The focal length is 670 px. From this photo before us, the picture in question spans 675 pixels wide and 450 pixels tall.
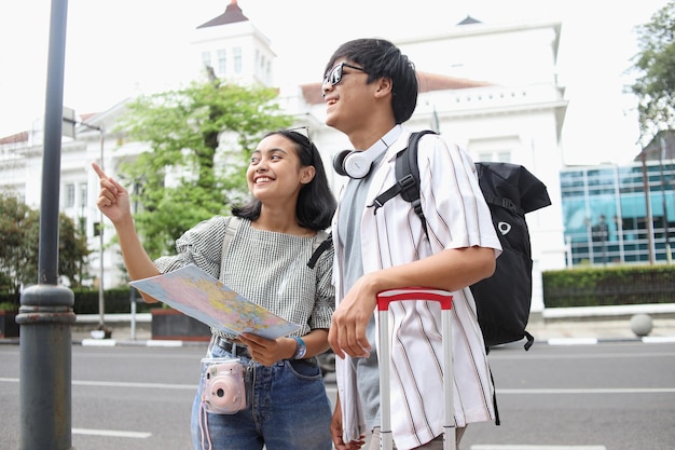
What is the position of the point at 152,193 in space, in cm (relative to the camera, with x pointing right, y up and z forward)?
(-575, 97, 2083)

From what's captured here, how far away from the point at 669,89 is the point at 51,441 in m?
14.2

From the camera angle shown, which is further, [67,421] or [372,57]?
[67,421]

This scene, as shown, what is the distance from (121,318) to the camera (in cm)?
2478

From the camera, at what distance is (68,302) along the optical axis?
3.48 metres

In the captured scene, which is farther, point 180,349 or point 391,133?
point 180,349

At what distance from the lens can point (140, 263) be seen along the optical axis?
2.12m

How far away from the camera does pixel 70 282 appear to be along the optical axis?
79.9 feet

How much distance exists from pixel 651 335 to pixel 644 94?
21.1 ft

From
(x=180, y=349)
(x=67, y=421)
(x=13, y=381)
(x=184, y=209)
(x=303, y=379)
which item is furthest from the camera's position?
(x=184, y=209)

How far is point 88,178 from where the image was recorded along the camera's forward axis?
31094mm

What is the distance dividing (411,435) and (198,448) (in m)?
0.89

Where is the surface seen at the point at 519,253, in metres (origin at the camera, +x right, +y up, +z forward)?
(0.46, -0.07, 1.69)

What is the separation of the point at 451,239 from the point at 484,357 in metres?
0.30

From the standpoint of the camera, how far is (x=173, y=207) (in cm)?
1998

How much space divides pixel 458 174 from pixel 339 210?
433mm

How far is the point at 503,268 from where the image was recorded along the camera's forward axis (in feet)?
5.45

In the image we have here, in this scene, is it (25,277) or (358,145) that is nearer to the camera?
(358,145)

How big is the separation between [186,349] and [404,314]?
16.0 m

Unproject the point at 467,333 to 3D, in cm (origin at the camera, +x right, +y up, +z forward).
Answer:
(30, -25, 157)

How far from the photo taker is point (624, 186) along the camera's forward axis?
41.8m

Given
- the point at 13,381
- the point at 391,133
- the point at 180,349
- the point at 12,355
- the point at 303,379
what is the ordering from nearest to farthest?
the point at 391,133 → the point at 303,379 → the point at 13,381 → the point at 12,355 → the point at 180,349

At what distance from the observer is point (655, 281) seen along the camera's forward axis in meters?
24.2
